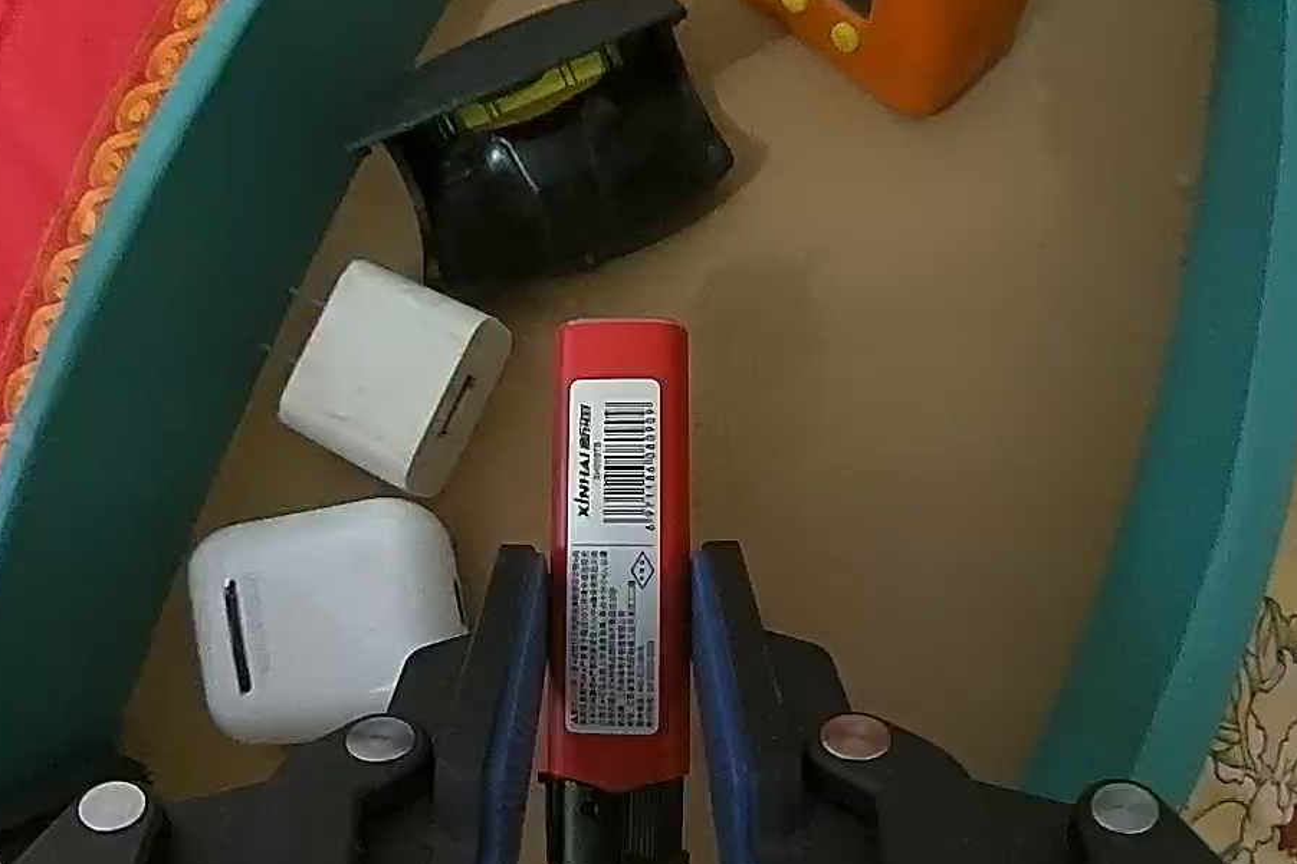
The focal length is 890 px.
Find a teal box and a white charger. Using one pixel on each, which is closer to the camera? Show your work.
Teal box: at (1250, 269), depth ≈ 11.0 cm
White charger: at (401, 378), depth ≈ 15.6 cm
Compare the depths: 11.0 < 15.6
Closer: teal box
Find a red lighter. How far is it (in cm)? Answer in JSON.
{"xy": [620, 529], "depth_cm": 12.2}
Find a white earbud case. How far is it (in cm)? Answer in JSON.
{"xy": [322, 634], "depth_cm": 14.7}
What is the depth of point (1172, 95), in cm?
16.2
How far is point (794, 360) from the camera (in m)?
0.16
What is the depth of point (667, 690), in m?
0.12
